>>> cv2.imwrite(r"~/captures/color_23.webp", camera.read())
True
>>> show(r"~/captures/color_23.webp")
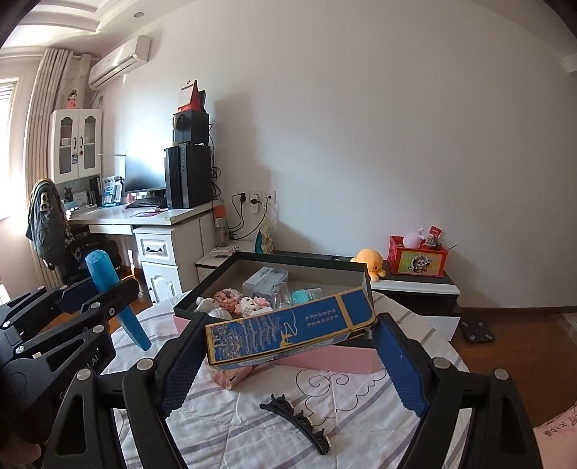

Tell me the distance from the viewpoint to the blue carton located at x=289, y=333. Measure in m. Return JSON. {"result_m": 0.091}
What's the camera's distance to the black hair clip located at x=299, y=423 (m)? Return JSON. {"result_m": 0.183}
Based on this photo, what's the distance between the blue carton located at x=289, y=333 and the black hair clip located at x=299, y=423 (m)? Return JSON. {"result_m": 0.174}
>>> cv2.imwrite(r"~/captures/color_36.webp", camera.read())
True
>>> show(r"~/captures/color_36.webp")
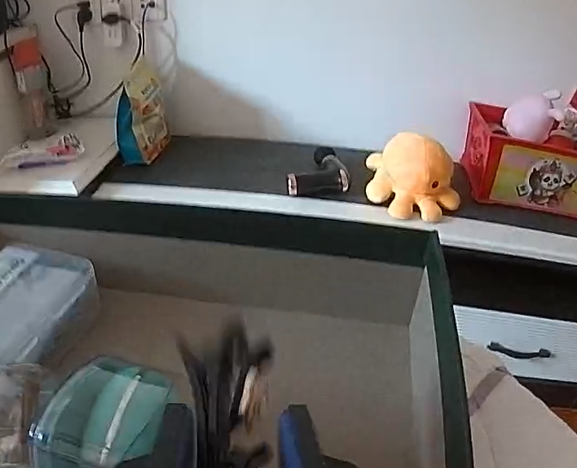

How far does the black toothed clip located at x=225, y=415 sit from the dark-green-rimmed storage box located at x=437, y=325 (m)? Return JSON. {"result_m": 0.102}
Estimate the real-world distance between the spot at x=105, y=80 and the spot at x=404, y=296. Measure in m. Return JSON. {"result_m": 1.163}
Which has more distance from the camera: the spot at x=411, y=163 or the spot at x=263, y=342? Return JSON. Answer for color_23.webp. {"result": "spot at x=411, y=163"}
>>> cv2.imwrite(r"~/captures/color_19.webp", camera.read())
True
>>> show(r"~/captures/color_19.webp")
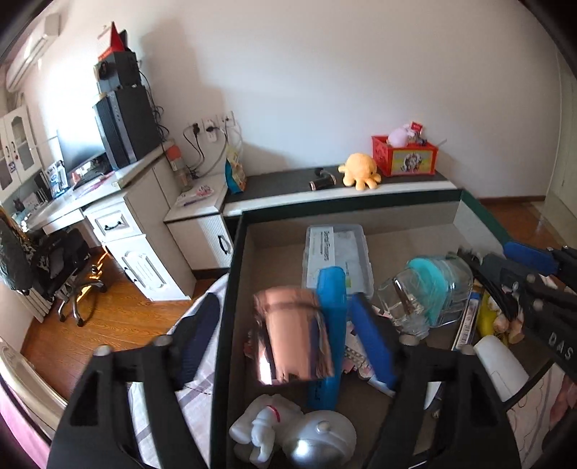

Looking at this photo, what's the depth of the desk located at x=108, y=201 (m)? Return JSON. {"result_m": 0.680}
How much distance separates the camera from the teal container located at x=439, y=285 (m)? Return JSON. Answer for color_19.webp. {"result_m": 0.134}
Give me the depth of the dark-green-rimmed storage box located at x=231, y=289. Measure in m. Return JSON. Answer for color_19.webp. {"result_m": 0.164}
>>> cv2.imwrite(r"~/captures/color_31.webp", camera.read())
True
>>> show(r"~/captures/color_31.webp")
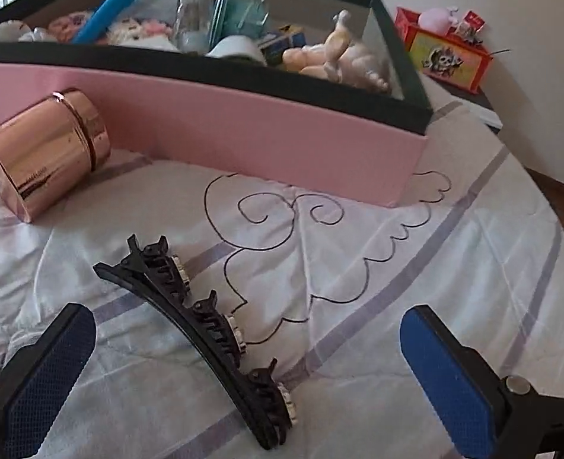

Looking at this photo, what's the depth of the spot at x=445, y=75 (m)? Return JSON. {"result_m": 1.071}
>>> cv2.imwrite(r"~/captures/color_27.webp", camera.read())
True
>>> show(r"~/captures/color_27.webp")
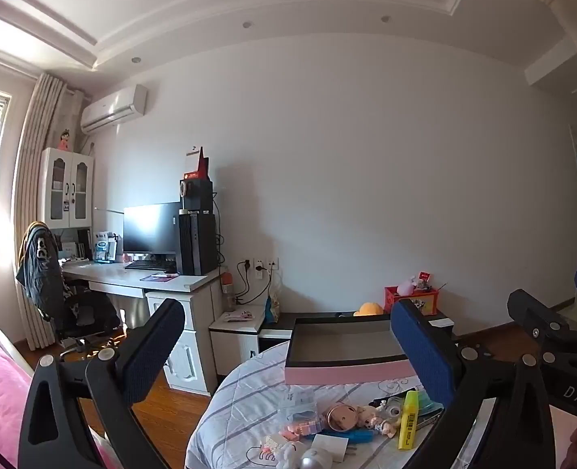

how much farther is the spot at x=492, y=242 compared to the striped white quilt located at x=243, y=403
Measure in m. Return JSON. {"result_m": 1.130}
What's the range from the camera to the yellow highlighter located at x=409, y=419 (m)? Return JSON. {"result_m": 0.264}
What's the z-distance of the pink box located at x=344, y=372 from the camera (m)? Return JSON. {"result_m": 0.431}
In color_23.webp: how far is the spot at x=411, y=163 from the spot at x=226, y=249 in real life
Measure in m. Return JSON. {"result_m": 1.242}
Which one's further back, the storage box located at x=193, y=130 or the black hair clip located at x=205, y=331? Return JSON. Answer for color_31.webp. {"result": "storage box"}
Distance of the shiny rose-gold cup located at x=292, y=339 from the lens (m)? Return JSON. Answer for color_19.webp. {"result_m": 0.105}
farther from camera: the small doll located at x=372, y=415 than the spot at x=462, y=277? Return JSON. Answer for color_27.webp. {"result": false}
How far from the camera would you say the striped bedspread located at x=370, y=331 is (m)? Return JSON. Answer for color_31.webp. {"result_m": 0.136}
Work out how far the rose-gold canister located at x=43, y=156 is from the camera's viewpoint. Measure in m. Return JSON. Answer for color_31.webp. {"result_m": 0.125}
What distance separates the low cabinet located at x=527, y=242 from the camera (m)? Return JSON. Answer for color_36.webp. {"result_m": 0.918}
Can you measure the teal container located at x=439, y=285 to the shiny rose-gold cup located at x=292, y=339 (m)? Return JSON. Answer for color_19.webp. {"result_m": 0.117}
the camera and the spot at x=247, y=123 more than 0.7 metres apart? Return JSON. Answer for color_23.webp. {"result": true}
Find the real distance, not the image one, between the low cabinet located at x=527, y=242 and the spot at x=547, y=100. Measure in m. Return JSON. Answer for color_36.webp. {"result_m": 0.334}
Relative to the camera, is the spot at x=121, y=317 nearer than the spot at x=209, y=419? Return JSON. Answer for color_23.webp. {"result": true}
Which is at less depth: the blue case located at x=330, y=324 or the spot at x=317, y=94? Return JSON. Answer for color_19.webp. {"result": "blue case located at x=330, y=324"}
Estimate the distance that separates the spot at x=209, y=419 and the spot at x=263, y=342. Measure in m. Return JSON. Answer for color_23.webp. {"result_m": 0.195}
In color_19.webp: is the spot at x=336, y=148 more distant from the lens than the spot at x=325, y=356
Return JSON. {"result": true}
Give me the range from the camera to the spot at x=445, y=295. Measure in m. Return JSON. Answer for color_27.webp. {"result_m": 1.563}
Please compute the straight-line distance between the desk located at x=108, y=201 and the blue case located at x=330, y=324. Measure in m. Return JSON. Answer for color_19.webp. {"result_m": 0.934}
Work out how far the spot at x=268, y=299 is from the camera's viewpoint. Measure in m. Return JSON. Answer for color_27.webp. {"result_m": 1.492}
